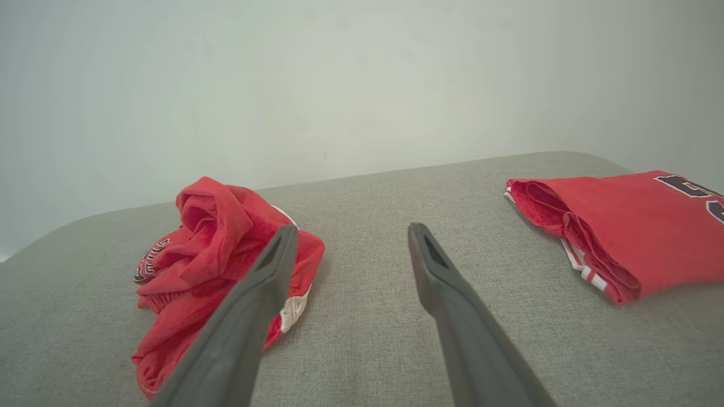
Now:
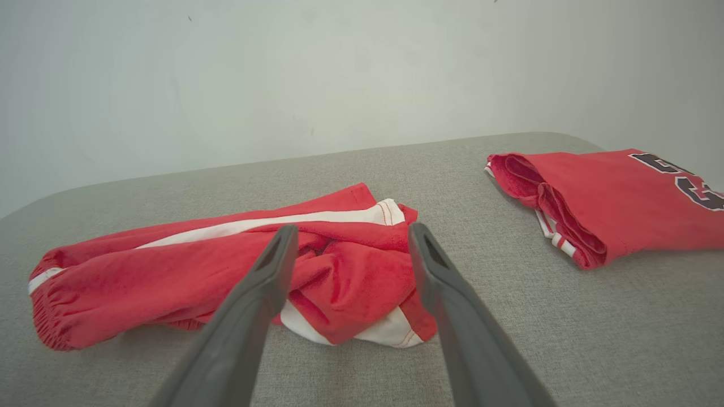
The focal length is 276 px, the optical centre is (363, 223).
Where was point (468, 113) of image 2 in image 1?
[482, 133]
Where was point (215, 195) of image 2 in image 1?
hidden
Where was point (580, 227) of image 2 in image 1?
[610, 260]
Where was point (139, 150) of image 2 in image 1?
[161, 176]
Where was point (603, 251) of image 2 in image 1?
[636, 286]
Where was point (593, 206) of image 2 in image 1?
[623, 237]
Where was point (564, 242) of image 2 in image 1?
[595, 275]
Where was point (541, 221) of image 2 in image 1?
[567, 252]
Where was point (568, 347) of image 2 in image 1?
[606, 392]
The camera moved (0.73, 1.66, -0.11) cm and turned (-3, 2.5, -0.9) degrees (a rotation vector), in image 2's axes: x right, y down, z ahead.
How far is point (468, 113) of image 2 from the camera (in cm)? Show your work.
Same point in image 1: (482, 133)
Lens distortion: small
Without the rotation = (482, 133) rotated by (3, -2.5, 0.9) degrees = (471, 120)
Parallax in y = 120 − 113 = 7 px, too small to triangulate
Depth ≈ 61.3 cm
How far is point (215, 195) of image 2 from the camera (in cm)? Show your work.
Same point in image 1: hidden, so can't triangulate
Depth ≈ 36.6 cm
